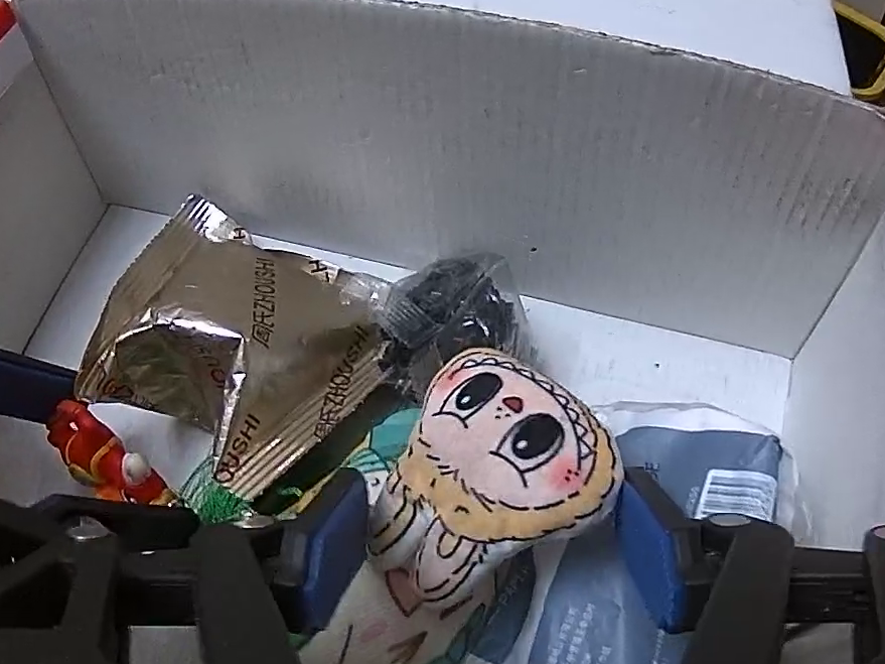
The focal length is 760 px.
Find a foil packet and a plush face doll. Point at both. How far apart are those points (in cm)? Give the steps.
Foil packet: at (245, 340), depth ≈ 19.7 cm
Plush face doll: at (507, 462), depth ≈ 13.2 cm
Difference in the image plane ≈ 7.2 cm
Depth difference = 19.7 - 13.2 = 6.5 cm
Total distance = √(difference in the image plane² + depth difference²) = √(7.2² + 6.5²) = 9.7 cm
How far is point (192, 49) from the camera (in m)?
0.203
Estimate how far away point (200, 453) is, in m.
0.226
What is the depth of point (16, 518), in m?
0.118
